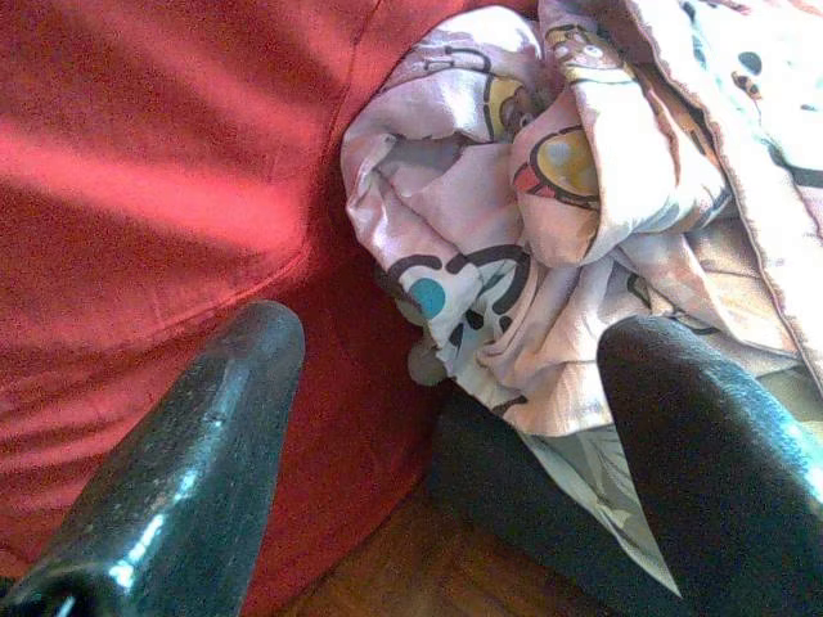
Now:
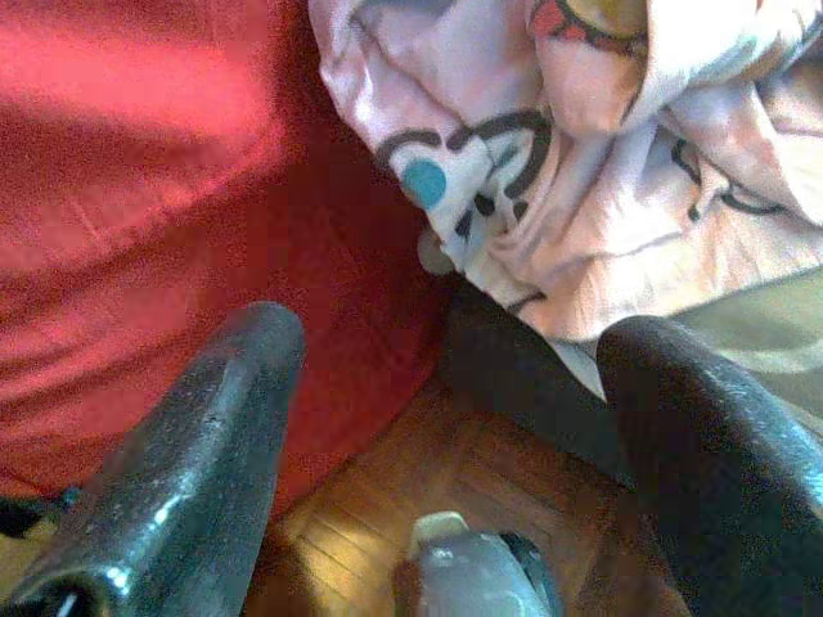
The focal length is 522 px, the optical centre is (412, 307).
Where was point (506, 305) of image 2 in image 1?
[491, 407]
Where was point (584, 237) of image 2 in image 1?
[558, 347]
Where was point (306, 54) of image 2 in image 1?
[336, 193]
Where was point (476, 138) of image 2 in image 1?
[470, 264]
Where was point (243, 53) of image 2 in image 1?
[291, 191]
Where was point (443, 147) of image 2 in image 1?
[443, 270]
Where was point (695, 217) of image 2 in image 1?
hidden
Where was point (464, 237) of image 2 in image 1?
[456, 346]
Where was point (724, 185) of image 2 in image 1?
[669, 310]
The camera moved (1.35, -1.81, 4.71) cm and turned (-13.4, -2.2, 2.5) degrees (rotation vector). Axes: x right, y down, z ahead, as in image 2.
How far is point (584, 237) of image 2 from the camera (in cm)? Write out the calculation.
Match in image 1: (558, 347)
Lens distortion: small
Corrected for the turn = (558, 347) rotated by (13.4, 2.2, -2.5) degrees = (581, 217)
Parallax in y = 217 - 237 = -20 px
Pixels from centre = 217 - 307 = -90 px
Depth = (focal length * move down - pixels from centre * move ahead) / parallax = (522 * (-1.81) - (-90) * 4.71) / (-20) = (-944.82 - (-423.9)) / (-20) = -520.92 / (-20) = 26.0 cm
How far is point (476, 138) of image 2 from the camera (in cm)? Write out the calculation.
Match in image 1: (470, 264)
Lens distortion: small
Corrected for the turn = (470, 264) rotated by (13.4, 2.2, -2.5) degrees = (489, 133)
Parallax in x = 489 - 476 = 13 px
Pixels from centre = 489 - 412 = 77 px
Depth = (focal length * move right - pixels from centre * move ahead) / parallax = (522 * 1.35 - 77 * 4.71) / 13 = (704.7 - 362.67) / 13 = 342.03 / 13 = 26.3 cm
